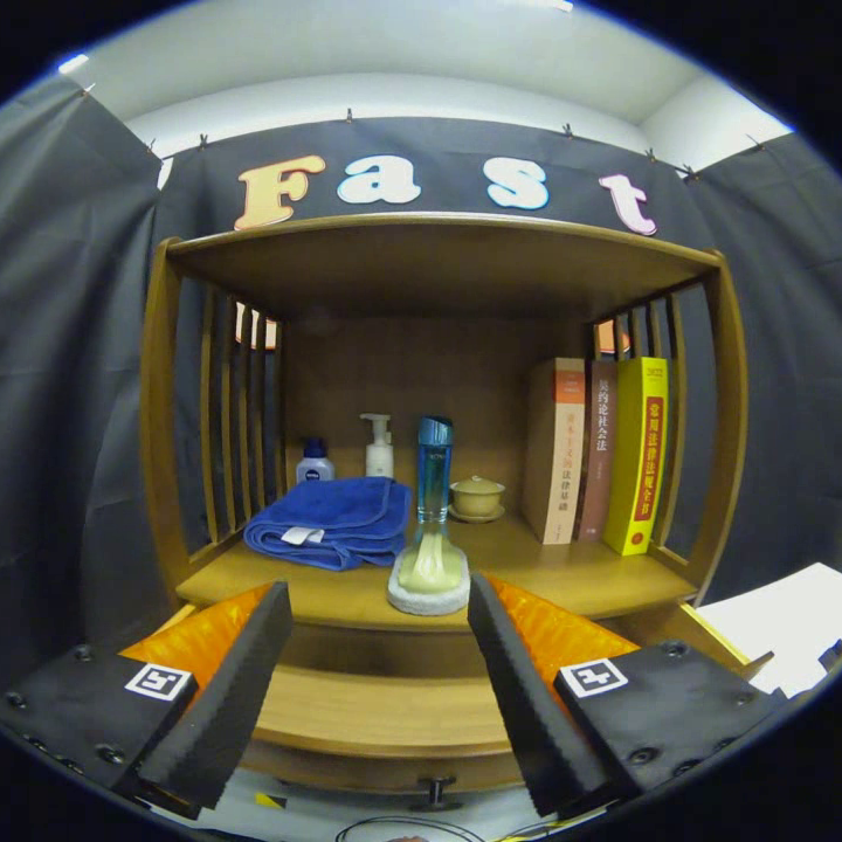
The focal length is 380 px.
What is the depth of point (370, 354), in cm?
68.4
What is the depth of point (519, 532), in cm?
55.3
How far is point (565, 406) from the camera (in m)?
0.472
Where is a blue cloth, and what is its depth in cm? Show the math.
Position in the image: (352, 506)
Edges: (247, 523), (407, 523)
Size in pixels = 407 - 247 = 160 px
True size ≈ 20.5 cm
Depth = focal length * true size / size in pixels = 380 * 20.5 / 160 = 48.7 cm
